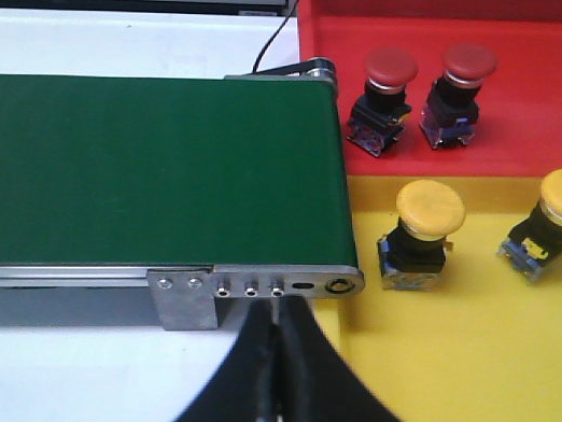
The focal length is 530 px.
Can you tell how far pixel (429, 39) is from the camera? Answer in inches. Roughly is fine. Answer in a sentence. The camera is separated from pixel (429, 39) by 20 inches.
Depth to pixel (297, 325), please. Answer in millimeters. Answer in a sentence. Measured from the camera, pixel (297, 325) is 98 millimeters away.
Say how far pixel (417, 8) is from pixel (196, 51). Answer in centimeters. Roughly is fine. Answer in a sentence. The distance from pixel (417, 8) to pixel (196, 51) is 23 centimeters.
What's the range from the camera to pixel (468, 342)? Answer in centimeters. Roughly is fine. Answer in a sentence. Seen from the camera, pixel (468, 342) lies at a depth of 33 centimeters.
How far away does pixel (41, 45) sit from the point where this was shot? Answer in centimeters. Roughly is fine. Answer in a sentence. From the viewpoint of this photo, pixel (41, 45) is 50 centimeters away.
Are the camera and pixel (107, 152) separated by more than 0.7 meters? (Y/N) N
